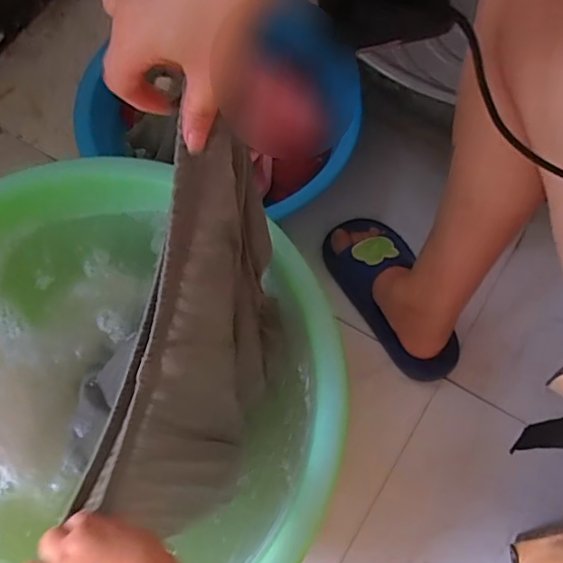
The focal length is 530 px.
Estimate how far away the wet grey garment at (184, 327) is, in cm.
44.1
